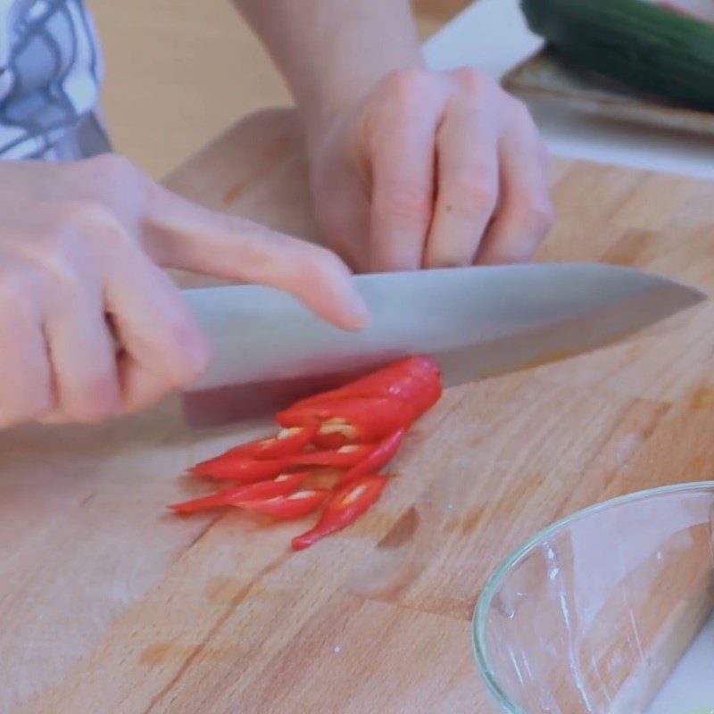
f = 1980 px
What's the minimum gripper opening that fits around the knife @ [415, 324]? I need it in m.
0.041 meters
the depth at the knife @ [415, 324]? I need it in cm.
69.8 centimeters
